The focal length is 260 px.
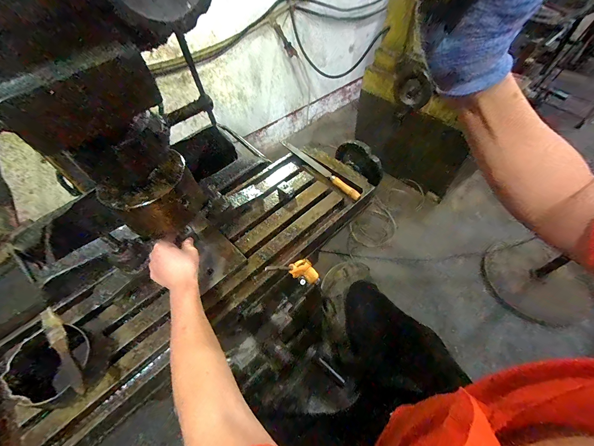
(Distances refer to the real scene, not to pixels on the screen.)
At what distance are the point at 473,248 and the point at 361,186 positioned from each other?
121.4 cm

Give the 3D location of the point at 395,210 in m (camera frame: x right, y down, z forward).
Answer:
(0.588, -0.075, 1.544)

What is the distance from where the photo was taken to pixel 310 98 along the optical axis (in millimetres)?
2086

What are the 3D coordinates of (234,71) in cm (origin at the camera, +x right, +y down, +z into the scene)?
(-37.5, -91.3, 156.1)

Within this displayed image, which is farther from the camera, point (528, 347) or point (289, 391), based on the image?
point (528, 347)

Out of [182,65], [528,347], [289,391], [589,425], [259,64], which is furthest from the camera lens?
[259,64]

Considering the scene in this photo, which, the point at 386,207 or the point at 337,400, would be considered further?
the point at 386,207

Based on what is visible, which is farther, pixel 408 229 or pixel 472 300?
pixel 408 229

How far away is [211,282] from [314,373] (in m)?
0.318

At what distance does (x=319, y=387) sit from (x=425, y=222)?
1251mm

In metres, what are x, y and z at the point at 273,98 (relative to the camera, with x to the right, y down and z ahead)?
(-0.165, -0.878, 1.827)

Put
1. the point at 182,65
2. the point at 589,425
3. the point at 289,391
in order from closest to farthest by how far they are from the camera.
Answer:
the point at 589,425 → the point at 289,391 → the point at 182,65

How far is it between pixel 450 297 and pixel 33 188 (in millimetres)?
2094

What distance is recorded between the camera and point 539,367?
0.227m

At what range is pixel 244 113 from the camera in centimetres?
178.2

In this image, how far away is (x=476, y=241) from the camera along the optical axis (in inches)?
57.65

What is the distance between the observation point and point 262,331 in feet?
1.934

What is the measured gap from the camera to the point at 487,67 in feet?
0.686

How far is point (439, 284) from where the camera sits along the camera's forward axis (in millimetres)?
1295

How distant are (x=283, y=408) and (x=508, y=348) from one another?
113.7 cm

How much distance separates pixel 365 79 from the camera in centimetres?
165.9

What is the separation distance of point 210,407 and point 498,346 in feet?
4.433

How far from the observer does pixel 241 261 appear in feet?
1.585
